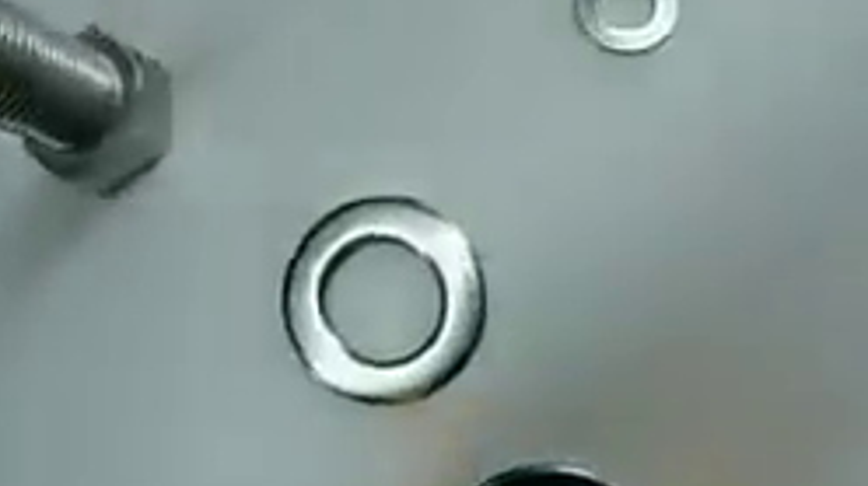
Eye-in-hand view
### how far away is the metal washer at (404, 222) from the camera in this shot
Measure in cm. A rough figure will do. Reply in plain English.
The range from the camera to the metal washer at (404, 222) is 13 cm.

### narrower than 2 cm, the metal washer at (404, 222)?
No

